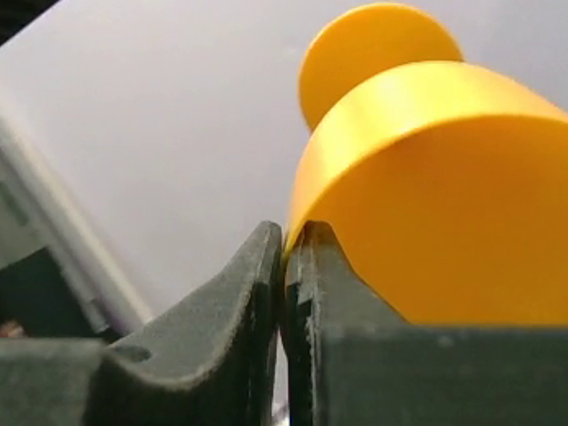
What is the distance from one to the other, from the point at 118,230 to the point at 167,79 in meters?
0.213

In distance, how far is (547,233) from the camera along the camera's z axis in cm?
16.7

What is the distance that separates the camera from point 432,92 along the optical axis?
5.62 inches

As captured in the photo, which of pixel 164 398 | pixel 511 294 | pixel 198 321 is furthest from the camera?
pixel 511 294

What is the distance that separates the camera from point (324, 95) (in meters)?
0.273

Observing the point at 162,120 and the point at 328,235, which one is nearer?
the point at 328,235

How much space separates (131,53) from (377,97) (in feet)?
2.389

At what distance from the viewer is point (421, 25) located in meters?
0.265

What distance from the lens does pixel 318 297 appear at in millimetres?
96

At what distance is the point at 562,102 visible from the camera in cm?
76.9

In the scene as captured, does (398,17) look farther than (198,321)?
Yes

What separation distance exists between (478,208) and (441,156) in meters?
0.018

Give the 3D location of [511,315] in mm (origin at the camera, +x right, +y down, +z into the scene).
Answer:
(62, 28, 174)

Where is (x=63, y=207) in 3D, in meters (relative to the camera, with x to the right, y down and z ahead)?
(-0.289, -0.009, 0.865)

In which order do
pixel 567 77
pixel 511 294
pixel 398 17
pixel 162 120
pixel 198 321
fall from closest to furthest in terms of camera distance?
pixel 198 321 → pixel 511 294 → pixel 398 17 → pixel 567 77 → pixel 162 120

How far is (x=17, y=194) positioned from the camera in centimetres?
84.0

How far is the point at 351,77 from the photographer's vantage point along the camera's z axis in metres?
0.271

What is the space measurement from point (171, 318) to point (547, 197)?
11.2cm

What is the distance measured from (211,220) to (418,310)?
690 mm

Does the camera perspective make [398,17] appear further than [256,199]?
No

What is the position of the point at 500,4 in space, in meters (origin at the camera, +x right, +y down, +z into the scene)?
(0.264, -0.255, 0.754)

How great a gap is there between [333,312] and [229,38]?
29.87 inches

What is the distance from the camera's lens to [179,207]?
862 millimetres
